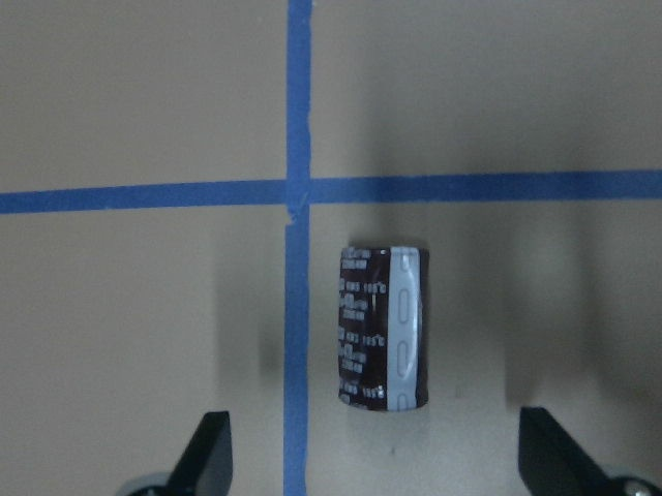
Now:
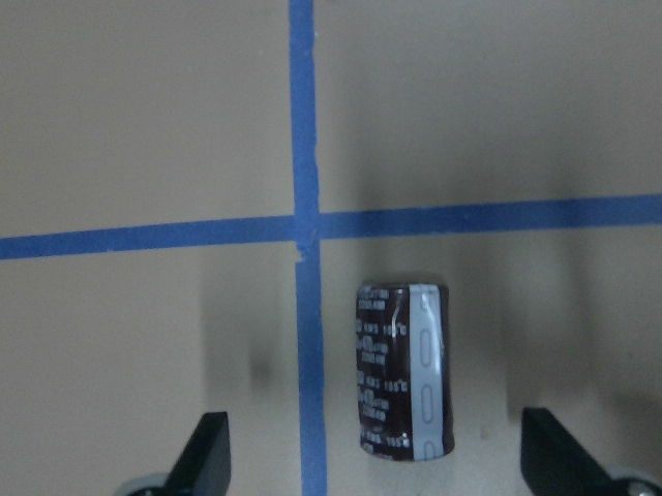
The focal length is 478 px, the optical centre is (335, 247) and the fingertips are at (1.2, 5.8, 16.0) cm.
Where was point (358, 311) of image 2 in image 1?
[342, 271]
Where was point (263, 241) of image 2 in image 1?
[255, 203]
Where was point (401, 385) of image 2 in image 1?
[378, 340]
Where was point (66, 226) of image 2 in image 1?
[67, 183]
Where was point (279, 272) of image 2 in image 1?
[270, 233]
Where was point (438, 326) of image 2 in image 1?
[417, 286]
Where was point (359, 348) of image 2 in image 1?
[341, 306]
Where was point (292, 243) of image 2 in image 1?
[283, 206]
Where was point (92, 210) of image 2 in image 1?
[92, 168]
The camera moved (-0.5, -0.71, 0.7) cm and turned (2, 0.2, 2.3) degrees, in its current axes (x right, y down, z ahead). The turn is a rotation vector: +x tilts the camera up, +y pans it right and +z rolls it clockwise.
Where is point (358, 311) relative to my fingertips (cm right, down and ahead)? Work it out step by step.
Match in image 1: (342, 271)
Lens distortion: small
With the camera's turn undone = (342, 271) rotated by (-2, -0.2, -2.3) degrees = (342, 287)
Disparity in y = 287 − 311 = -24 px
Pixels from centre = 287 − 247 = 40 px
Depth = (focal length × move down − pixels from centre × move ahead) / disparity = (478 × (-0.71) − 40 × 0.7) / (-24) = (-339.38 − 28) / (-24) = -367.38 / (-24) = 15.3 cm
Right of the camera = (x − centre x) × depth / focal length = (358 − 335) × 15.3 / 478 = 0.7 cm
Down from the camera = (y − centre y) × depth / focal length = (311 − 247) × 15.3 / 478 = 2.0 cm
Offset = (right, down, depth) − fingertips = (0.7, 2.0, 15.3) − (1.2, 5.8, 16.0) = (-0.5, -3.8, -0.7) cm
Would the fingertips close on that exact spot? no
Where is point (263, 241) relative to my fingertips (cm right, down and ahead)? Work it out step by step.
Match in image 1: (255, 203)
Lens distortion: small
With the camera's turn undone = (255, 203) rotated by (-2, -0.2, -2.3) degrees = (252, 223)
Disparity in y = 223 − 241 = -18 px
Pixels from centre = 223 − 247 = -24 px
Depth = (focal length × move down − pixels from centre × move ahead) / disparity = (478 × (-0.71) − (-24) × 0.7) / (-18) = (-339.38 − (-16.8)) / (-18) = -322.58 / (-18) = 17.9 cm
Right of the camera = (x − centre x) × depth / focal length = (263 − 335) × 17.9 / 478 = -2.7 cm
Down from the camera = (y − centre y) × depth / focal length = (241 − 247) × 17.9 / 478 = -0.2 cm
Offset = (right, down, depth) − fingertips = (-2.7, -0.2, 17.9) − (1.2, 5.8, 16.0) = (-3.9, -6.0, 1.9) cm
Would the fingertips close on that exact spot? no
